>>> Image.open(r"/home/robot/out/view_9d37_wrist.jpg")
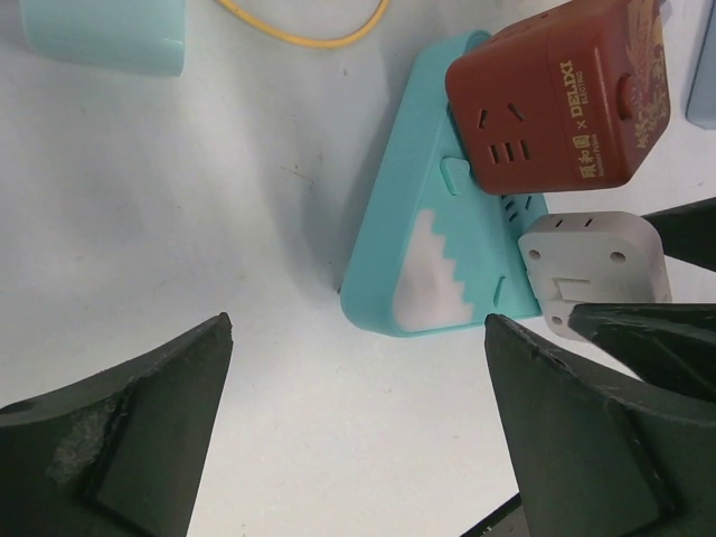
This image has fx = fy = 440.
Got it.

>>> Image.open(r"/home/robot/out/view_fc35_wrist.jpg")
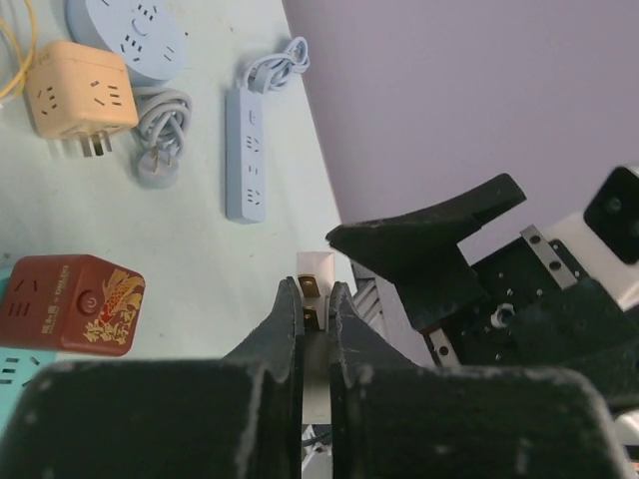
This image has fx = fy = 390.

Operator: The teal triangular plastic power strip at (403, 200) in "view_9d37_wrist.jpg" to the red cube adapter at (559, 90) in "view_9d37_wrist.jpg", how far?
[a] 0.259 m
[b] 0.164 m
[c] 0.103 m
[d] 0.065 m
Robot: d
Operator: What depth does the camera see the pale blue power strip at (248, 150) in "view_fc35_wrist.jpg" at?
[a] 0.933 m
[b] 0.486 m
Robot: b
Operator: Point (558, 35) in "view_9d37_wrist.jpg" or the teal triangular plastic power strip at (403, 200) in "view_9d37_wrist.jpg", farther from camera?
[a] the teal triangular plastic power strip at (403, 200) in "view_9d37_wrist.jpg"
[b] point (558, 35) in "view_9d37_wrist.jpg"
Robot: a
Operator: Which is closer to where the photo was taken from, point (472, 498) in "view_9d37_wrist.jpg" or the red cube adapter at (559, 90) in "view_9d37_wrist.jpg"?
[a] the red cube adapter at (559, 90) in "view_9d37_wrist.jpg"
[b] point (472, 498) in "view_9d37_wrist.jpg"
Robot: a
